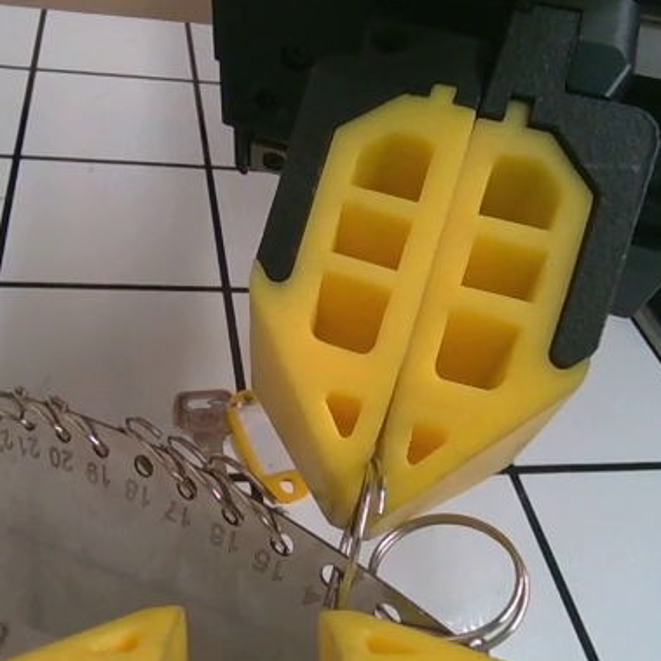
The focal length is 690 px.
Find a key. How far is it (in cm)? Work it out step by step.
Pixel: (201, 410)
Edges: (175, 422), (227, 422)
Size in pixels = 227 - 175 = 52 px
Physical size ≈ 1.9 cm
Depth = focal length * physical size / size in pixels = 690 * 1.9 / 52 = 25.2 cm
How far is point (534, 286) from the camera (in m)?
0.099
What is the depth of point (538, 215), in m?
0.103
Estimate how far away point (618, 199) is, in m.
0.097
